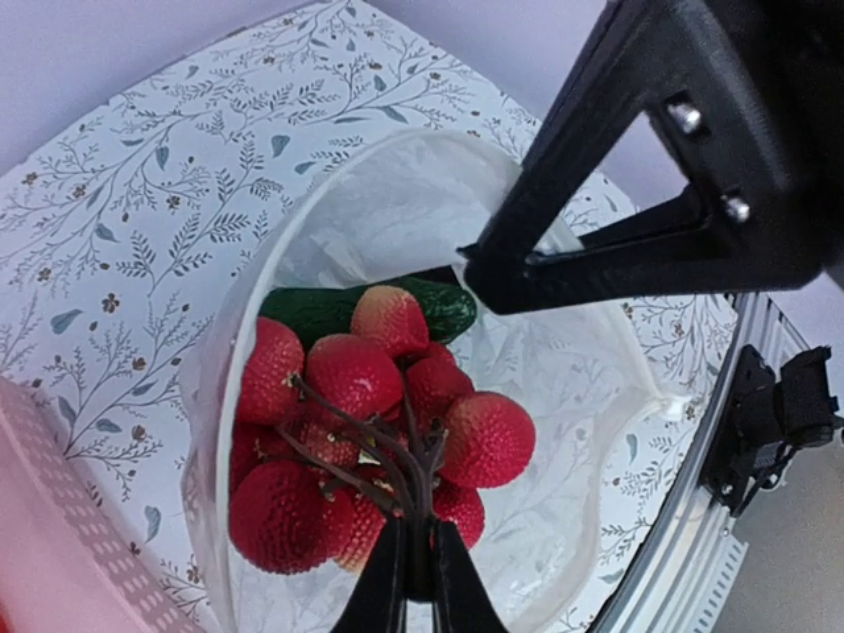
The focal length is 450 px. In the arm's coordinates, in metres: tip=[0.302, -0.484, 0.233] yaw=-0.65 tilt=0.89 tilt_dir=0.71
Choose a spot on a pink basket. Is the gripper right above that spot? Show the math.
Pink basket: at (71, 576)
Going straight down, the gripper lands at: (419, 537)
Error right in the picture ≈ -0.160 m
Error up in the picture ≈ -0.057 m
Picture right, in the arm's axes = (cos(yaw), sin(yaw)) = (cos(-0.65), sin(-0.65)) = (0.796, -0.605)
Picture up, in the arm's axes = (-sin(yaw), cos(yaw)) = (0.605, 0.796)
Move = error right × picture right + error up × picture up = -0.160 × (0.796, -0.605) + (-0.057) × (0.605, 0.796) = (-0.162, 0.051) m
Goal = tip + move = (0.302, -0.484) + (-0.162, 0.051) = (0.140, -0.433) m
Length of the move = √((-0.162)² + 0.051²) = 0.170 m
Lined up (within 0.02 m)? 0.170 ≥ 0.02, so no
